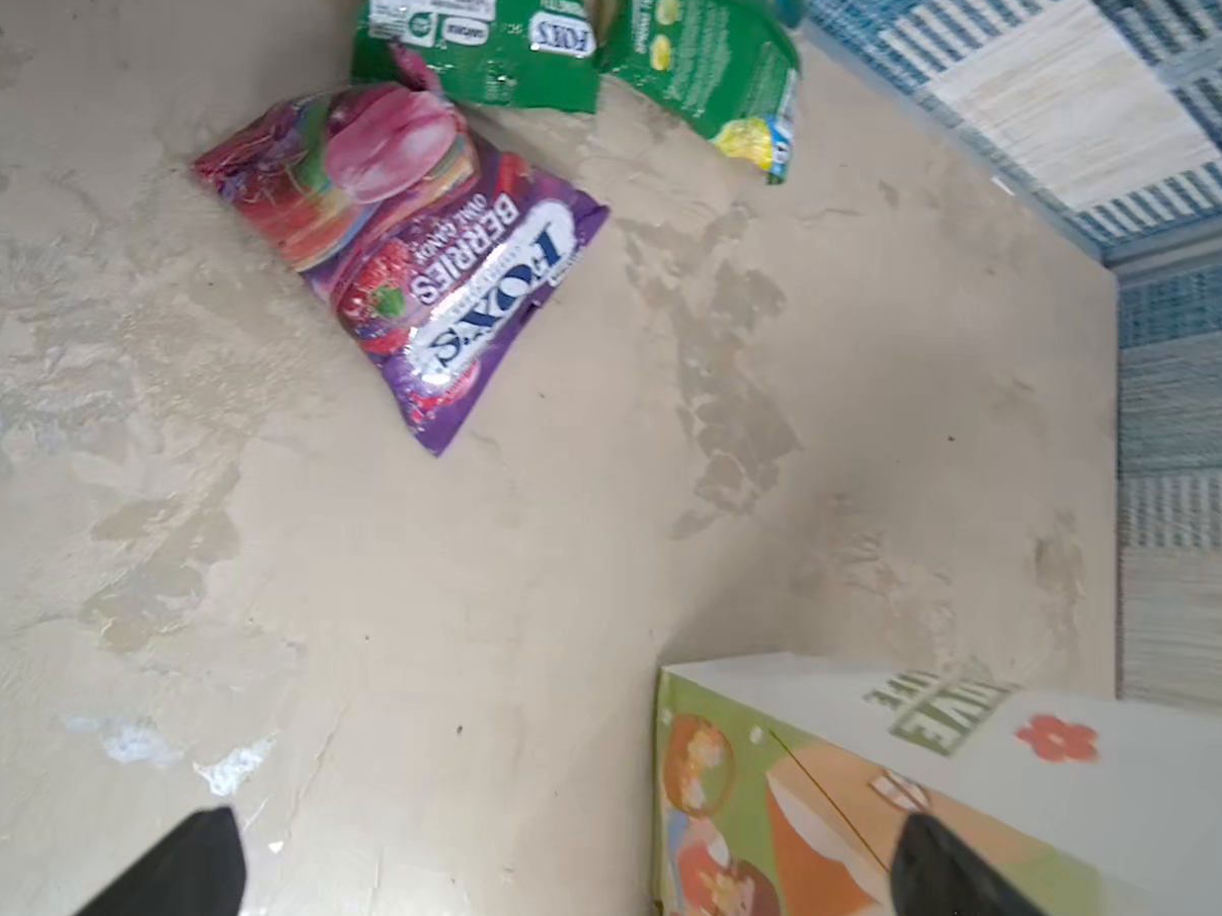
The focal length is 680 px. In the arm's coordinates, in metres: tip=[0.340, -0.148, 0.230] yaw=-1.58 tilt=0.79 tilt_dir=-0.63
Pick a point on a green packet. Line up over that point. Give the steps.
Green packet: pixel (698, 46)
Spot straight below the gripper: (284, 671)
Error right in the image ≈ 0.191 m
Error up in the image ≈ 0.307 m
Image right, in the arm's axes = (cos(yaw), sin(yaw)) = (cos(-1.58), sin(-1.58)) = (-0.009, -1.000)
Image up, in the arm's axes = (-sin(yaw), cos(yaw)) = (1.000, -0.009)
Move = error right × image right + error up × image up = 0.191 × (-0.009, -1.000) + 0.307 × (1.000, -0.009) = (0.305, -0.194) m
New position = tip + move = (0.340, -0.148) + (0.305, -0.194) = (0.645, -0.342) m
Distance to move = √(0.305² + (-0.194)²) = 0.361 m
Lined up to begin with (within 0.02 m)? 0.361 ≥ 0.02, so no
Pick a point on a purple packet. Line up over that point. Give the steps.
Purple packet: pixel (428, 232)
Spot straight below the gripper: (284, 671)
Error right in the image ≈ 0.035 m
Error up in the image ≈ 0.160 m
Image right, in the arm's axes = (cos(yaw), sin(yaw)) = (cos(-1.58), sin(-1.58)) = (-0.009, -1.000)
Image up, in the arm's axes = (-sin(yaw), cos(yaw)) = (1.000, -0.009)
Move = error right × image right + error up × image up = 0.035 × (-0.009, -1.000) + 0.160 × (1.000, -0.009) = (0.160, -0.036) m
New position = tip + move = (0.340, -0.148) + (0.160, -0.036) = (0.500, -0.184) m
Distance to move = √(0.160² + (-0.036)²) = 0.164 m
Lined up to begin with (within 0.02 m)? 0.164 ≥ 0.02, so no
